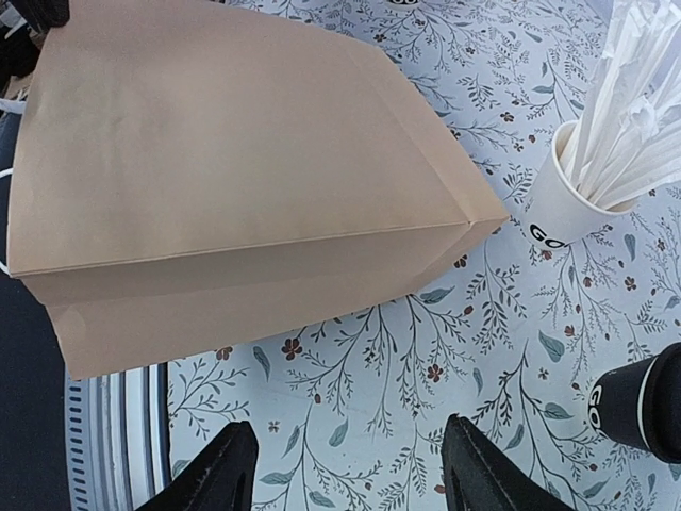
Depth estimate for pixel x=354, y=376, please.
Answer: Roughly 29.0 cm.
Which object lies further away from the lens, pixel x=578, y=111 or pixel x=470, y=313?
Answer: The more distant is pixel x=578, y=111.
At what distance from the camera does pixel x=209, y=47 appear?
Answer: Its depth is about 16.9 cm.
For this image, determine the depth of pixel x=103, y=446.
Answer: Its depth is about 26.9 cm.
Does pixel x=542, y=285 sit beyond the 50 cm mark from the camera? Reply YES or NO.
Answer: NO
Measure the straight-line distance from pixel x=354, y=376 to pixel x=103, y=446.
Answer: Around 26.3 cm, point to point.
